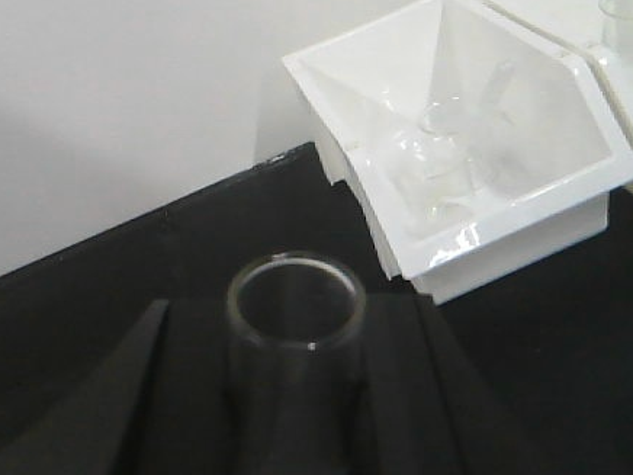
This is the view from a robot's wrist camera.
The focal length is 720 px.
How far does point (407,464) lie from the point of view of this shot? In centimetres, please.
Answer:
Roughly 8.1 cm
How far does point (442,427) lie from the point of view of this shot? In centimetres, please.
Answer:
Roughly 8.8 cm
How far does point (106,416) lie from the point of view of this shot? In centimetres, please.
Answer:
Roughly 8.3 cm
How far does point (312,360) lie from the point of view of this shot? In centimetres, please.
Answer:
Roughly 9.2 cm
How far does point (494,230) lie from the point of view of this shot? In centimetres, please.
Answer:
Roughly 42.5 cm
